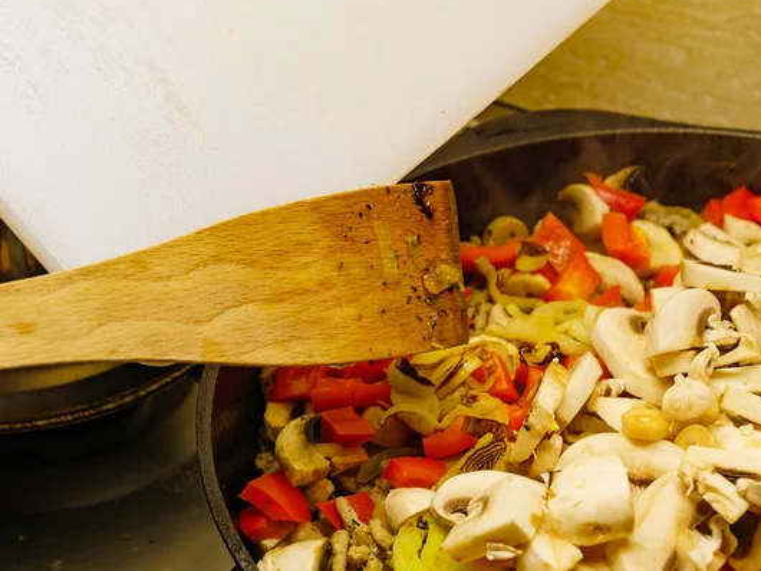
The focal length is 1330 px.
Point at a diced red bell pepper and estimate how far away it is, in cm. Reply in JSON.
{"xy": [349, 393], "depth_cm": 50.1}
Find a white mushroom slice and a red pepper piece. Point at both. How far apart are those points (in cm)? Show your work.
White mushroom slice: at (629, 455), depth: about 45.2 cm
Red pepper piece: at (277, 498), depth: about 47.4 cm
Gap across the image: about 12.4 cm
Depth gap = 47.4 - 45.2 = 2.2 cm
Straight-line distance = sqrt(gap across the image^2 + depth gap^2) = sqrt(12.4^2 + 2.2^2) = 12.6 cm
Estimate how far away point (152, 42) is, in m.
0.481
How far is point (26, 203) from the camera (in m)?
0.470
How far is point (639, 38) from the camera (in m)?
0.642
